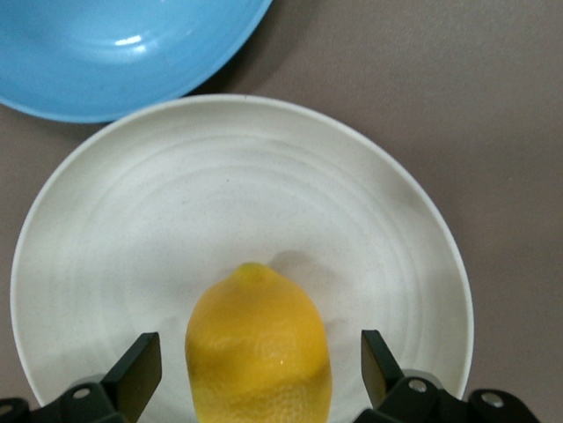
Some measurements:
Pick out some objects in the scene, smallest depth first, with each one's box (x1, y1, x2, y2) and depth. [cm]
yellow lemon: [185, 263, 332, 423]; 12.7 cm
blue bowl: [0, 0, 272, 122]; 16.7 cm
white plate: [11, 95, 473, 423]; 17.3 cm

